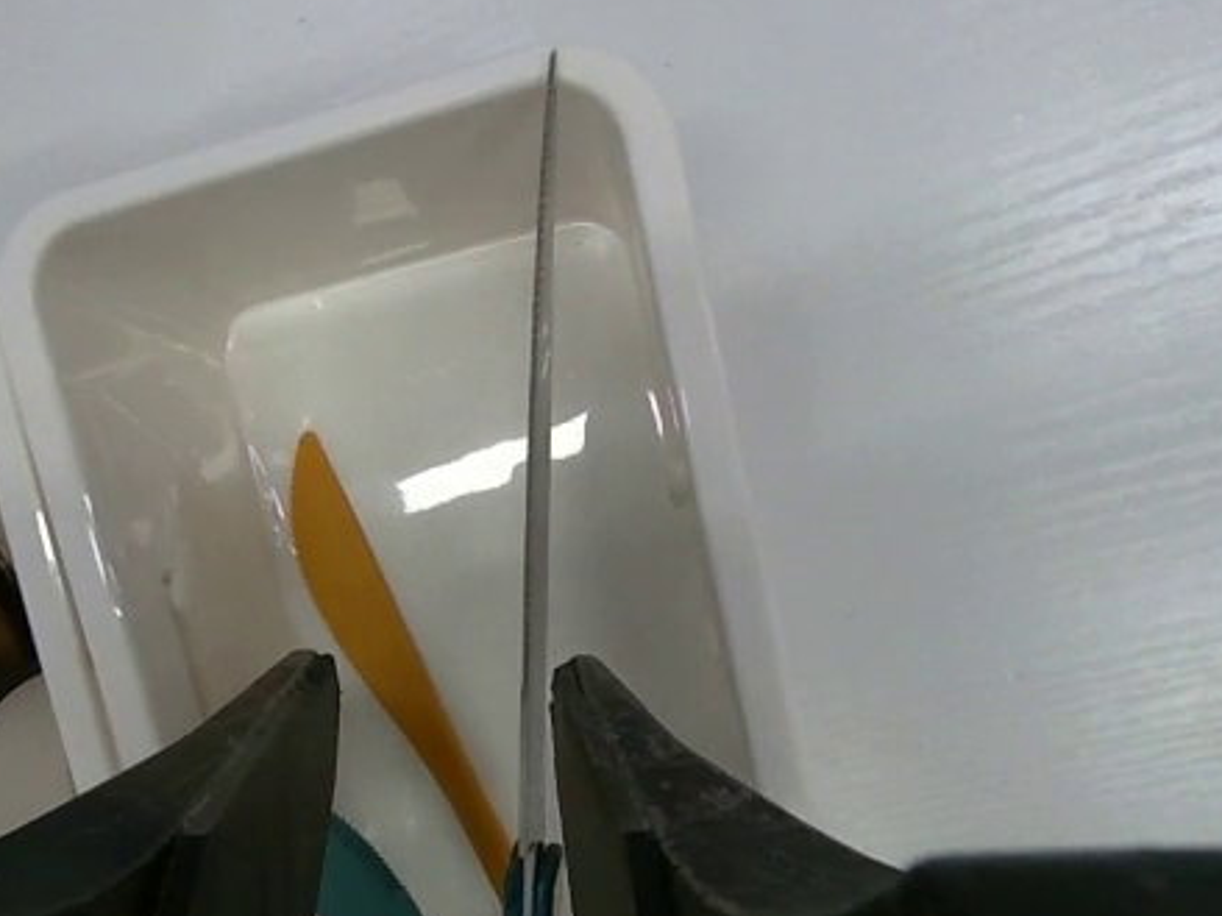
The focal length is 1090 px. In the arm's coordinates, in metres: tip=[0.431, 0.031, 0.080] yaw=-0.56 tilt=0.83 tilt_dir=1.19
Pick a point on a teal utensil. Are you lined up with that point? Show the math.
Teal utensil: pixel (371, 911)
Where the gripper would land if it went straight down: (512, 611)
Error right in the picture ≈ -0.016 m
Error up in the picture ≈ -0.043 m
Picture right, in the arm's axes = (cos(yaw), sin(yaw)) = (cos(-0.56), sin(-0.56)) = (0.847, -0.531)
Picture up, in the arm's axes = (-sin(yaw), cos(yaw)) = (0.531, 0.847)
Move = error right × picture right + error up × picture up = -0.016 × (0.847, -0.531) + (-0.043) × (0.531, 0.847) = (-0.036, -0.028) m
Goal = tip + move = (0.431, 0.031) + (-0.036, -0.028) = (0.395, 0.003) m
Distance to move = √((-0.036)² + (-0.028)²) = 0.046 m
Lined up (within 0.02 m)? 0.046 ≥ 0.02, so no
